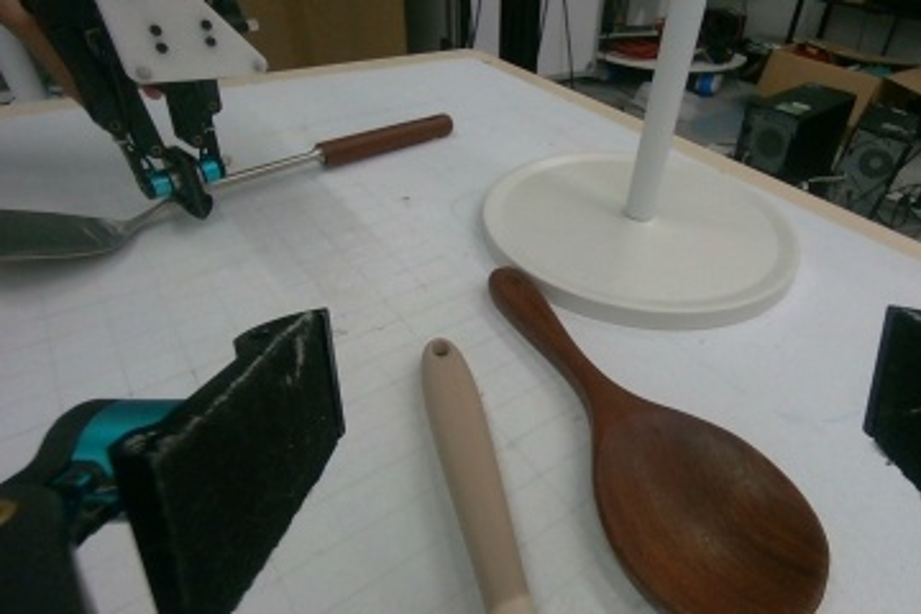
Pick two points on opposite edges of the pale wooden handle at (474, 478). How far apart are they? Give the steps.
Real span ≈ 2.0 cm
Edges: (448, 485), (500, 472)
Span in pixels = sqrt((500 - 448)^2 + (485 - 472)^2) = 54 px
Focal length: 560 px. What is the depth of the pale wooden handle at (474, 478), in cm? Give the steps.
Distance = focal length * real span / span in pixels = 560 * 2.0 / 54 = 20.7 cm
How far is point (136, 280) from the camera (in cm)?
30.2
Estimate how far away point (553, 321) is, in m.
0.277
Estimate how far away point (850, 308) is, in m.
0.323
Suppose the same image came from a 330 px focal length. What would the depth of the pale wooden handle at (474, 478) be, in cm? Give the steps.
Distance = focal length * real span / span in pixels = 330 * 2.0 / 54 = 12.2 cm
